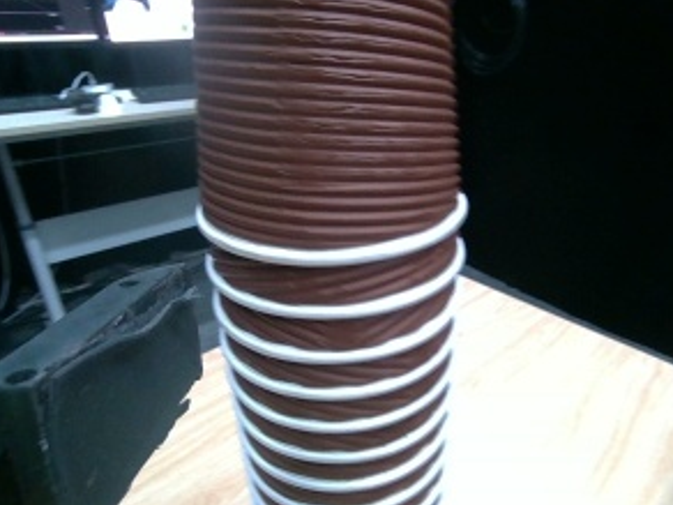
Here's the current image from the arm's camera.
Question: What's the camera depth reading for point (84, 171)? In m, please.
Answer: 1.791 m

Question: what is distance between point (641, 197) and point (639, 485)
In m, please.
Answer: 0.956 m

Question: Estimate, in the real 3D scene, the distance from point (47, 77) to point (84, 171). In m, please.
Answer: 0.317 m

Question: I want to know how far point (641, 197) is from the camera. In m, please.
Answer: 1.120 m

